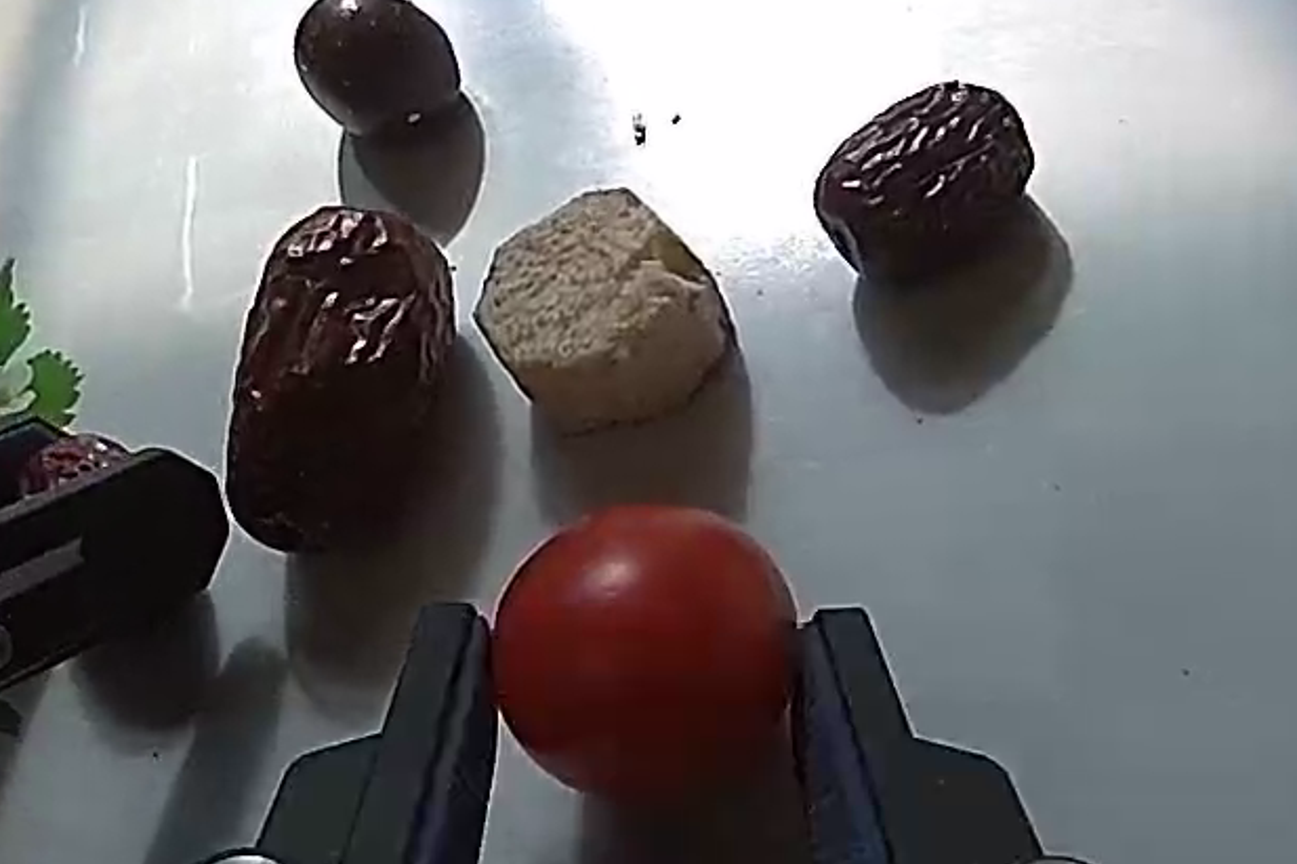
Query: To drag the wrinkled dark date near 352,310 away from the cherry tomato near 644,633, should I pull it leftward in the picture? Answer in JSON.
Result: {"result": "yes"}
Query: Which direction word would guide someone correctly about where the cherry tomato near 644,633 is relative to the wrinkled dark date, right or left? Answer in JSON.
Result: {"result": "right"}
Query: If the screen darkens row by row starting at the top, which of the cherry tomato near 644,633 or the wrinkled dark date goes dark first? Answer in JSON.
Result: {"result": "the wrinkled dark date"}
